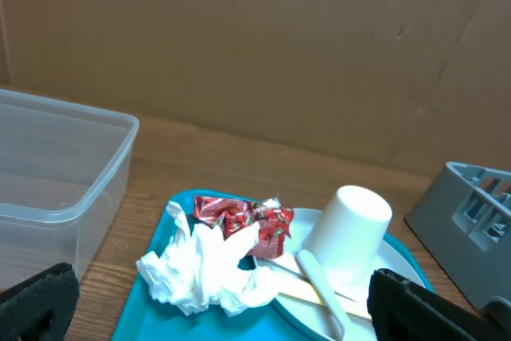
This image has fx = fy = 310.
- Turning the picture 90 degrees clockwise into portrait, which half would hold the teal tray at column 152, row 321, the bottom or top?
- Top.
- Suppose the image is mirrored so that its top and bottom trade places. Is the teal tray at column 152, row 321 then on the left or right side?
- Left.
